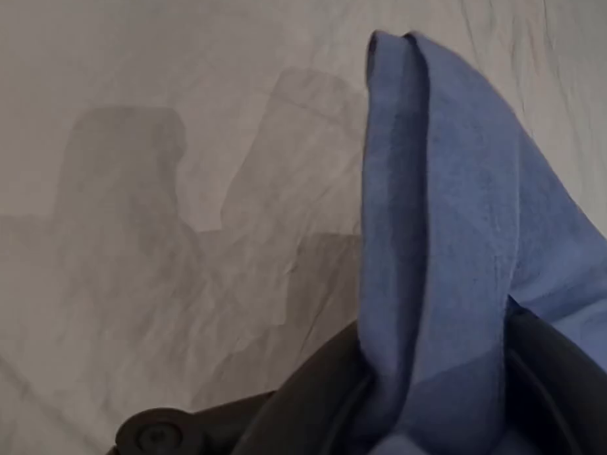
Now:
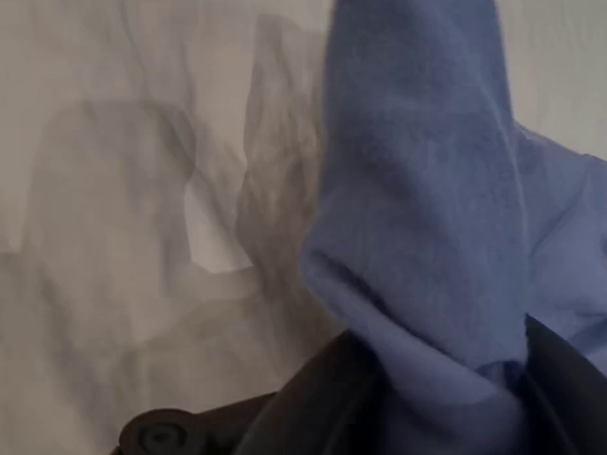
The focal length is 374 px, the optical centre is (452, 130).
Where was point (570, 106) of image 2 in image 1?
out of view
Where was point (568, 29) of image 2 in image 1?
out of view
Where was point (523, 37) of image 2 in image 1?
out of view
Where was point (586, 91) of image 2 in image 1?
out of view
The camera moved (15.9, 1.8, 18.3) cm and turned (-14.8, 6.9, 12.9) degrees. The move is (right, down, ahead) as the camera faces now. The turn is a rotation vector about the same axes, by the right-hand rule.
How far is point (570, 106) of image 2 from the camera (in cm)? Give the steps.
Match in image 1: out of view, so can't triangulate
Estimated depth ≈ 25.1 cm
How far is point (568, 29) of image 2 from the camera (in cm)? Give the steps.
Match in image 1: out of view, so can't triangulate
Estimated depth ≈ 29.3 cm
